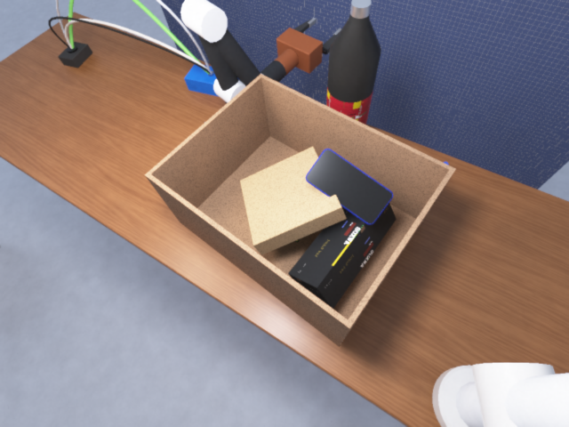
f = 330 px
Query: At what distance from the camera does the box @ <287, 203> appear, in millimeters? A rough figure will do.
Result: Roughly 589 mm from the viewpoint.
Query: Guess how far pixel <214, 244> is from the lens. Use millimeters. A rough figure will do.
Result: That's 607 mm.
Query: whether the bottle @ <354, 64> is farther from the viewer than pixel <166, 350>
(Y/N)
Result: N
Query: Camera-to-pixel <333, 374> range, in millimeters? A rough figure will do.
Result: 537 mm, roughly.
Query: Pick the nearer of pixel <394, 205> and the phone @ <349, 186>.
Result: That would be the phone @ <349, 186>.
Query: how much further is pixel <61, 407> than pixel <229, 253> from the cam
Use millimeters. A rough figure will do.
Result: About 782 mm.
Query: Estimate the distance that separates the phone @ <349, 186> and the box @ <287, 203>. Use millimeters. A rough figure will do.
Result: Best guess: 113 mm.
